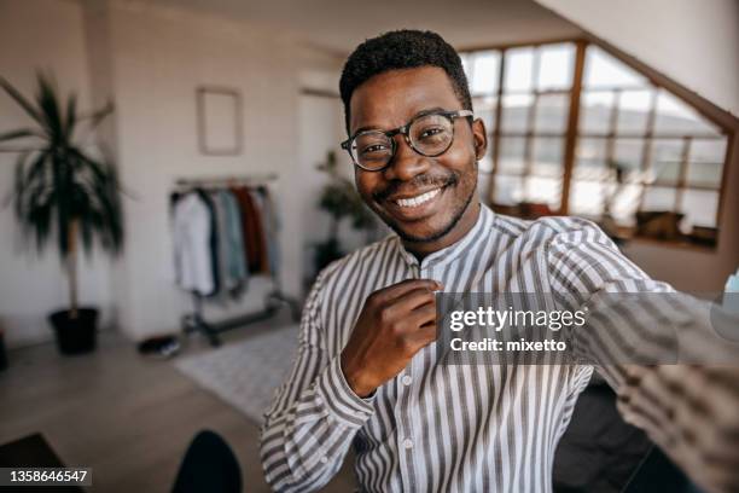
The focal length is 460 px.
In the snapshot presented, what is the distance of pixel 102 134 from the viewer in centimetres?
366

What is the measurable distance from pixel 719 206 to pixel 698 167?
48 centimetres

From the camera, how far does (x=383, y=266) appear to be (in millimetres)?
1047

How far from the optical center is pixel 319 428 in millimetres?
808

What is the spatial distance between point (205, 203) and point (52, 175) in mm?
1067

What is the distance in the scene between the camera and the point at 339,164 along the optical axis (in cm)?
569

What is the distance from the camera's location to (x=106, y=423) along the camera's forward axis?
8.68 feet

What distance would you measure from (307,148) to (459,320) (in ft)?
15.8

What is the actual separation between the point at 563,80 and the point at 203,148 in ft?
12.0

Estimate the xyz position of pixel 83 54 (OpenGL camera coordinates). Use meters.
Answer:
(-2.26, 1.52, -3.63)

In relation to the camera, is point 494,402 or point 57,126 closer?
point 494,402

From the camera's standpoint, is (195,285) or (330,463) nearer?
(330,463)

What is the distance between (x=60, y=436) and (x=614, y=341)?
9.63ft

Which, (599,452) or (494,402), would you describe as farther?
(599,452)

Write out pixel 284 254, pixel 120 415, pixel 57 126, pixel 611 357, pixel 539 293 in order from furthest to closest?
pixel 284 254 → pixel 57 126 → pixel 120 415 → pixel 539 293 → pixel 611 357

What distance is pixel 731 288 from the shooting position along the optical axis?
80 centimetres

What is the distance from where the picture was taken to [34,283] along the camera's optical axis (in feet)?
12.0

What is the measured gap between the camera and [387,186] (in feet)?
2.80

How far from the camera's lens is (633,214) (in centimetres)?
484

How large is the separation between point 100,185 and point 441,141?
11.1 feet

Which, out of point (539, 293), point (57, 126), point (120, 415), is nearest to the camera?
point (539, 293)

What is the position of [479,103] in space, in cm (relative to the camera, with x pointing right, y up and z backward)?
(131, 170, -543)

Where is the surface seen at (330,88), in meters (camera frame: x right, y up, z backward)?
(-0.46, 1.85, -5.36)
